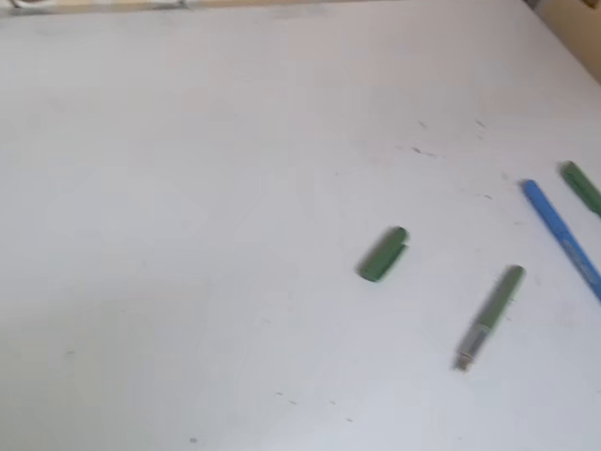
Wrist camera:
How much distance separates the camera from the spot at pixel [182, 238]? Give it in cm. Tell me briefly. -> Relative to the camera, the spot at pixel [182, 238] sits at a depth of 40.9cm.
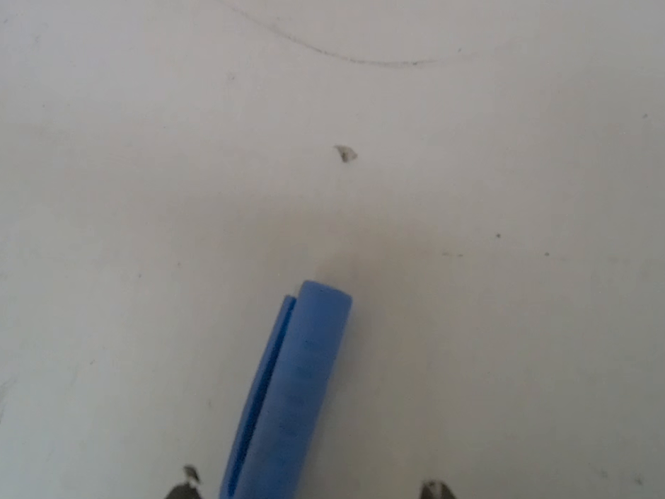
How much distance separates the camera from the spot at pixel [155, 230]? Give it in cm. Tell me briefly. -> Relative to the camera, the spot at pixel [155, 230] sits at a depth of 13.2cm.
